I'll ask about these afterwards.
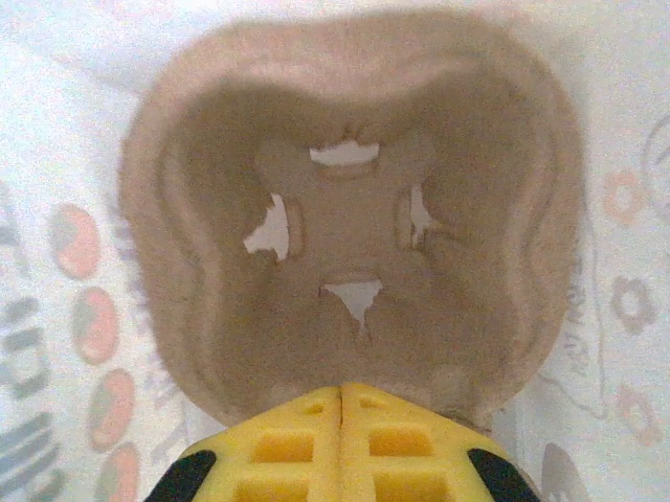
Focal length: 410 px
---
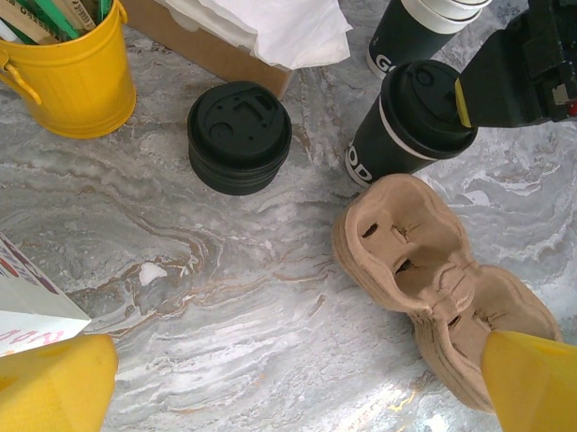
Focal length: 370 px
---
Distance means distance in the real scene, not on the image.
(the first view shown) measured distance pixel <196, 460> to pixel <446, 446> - 0.039 meters
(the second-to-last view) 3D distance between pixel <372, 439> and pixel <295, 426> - 0.014 meters
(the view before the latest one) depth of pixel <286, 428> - 0.071 meters
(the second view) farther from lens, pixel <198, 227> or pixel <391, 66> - pixel <391, 66>
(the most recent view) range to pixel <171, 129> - 0.353 meters
